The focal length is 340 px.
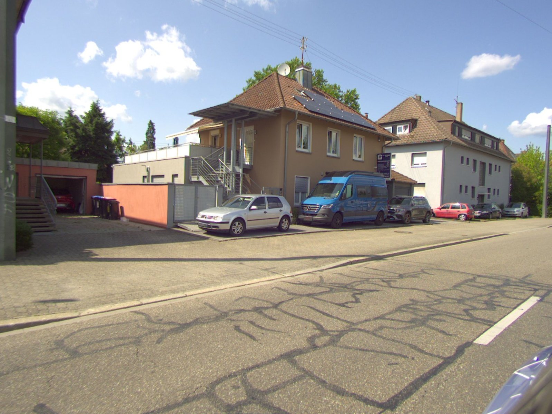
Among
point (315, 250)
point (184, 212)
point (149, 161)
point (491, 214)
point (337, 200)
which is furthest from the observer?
point (491, 214)

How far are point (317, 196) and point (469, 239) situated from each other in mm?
6463

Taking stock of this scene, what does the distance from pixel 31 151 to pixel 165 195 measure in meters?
14.1

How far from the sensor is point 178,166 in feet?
58.9

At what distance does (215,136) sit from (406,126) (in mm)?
21241

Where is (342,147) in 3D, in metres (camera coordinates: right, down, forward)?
(4.01, -3.50, 21.21)

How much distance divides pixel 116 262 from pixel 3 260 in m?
2.15

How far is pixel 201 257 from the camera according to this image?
27.1 ft

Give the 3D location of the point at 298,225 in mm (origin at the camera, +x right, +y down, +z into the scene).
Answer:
(1075, 838, 16589)

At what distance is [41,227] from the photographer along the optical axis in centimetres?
1098

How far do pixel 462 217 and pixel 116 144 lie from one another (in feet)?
161

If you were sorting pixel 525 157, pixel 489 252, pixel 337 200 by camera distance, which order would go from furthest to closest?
pixel 525 157, pixel 337 200, pixel 489 252

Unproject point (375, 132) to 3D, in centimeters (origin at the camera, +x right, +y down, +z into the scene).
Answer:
(638, -468, 2273)

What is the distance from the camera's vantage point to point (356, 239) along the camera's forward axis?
494 inches

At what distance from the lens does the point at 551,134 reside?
43.1 m

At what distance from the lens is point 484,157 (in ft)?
128

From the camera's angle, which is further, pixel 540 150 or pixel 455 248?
pixel 540 150

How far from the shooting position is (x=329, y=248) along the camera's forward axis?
1036 centimetres

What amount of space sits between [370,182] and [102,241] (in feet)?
43.4

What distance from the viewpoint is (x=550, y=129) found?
43.2 meters

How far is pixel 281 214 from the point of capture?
1341 centimetres

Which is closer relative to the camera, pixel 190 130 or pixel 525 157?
pixel 190 130

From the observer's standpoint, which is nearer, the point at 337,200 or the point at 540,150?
the point at 337,200
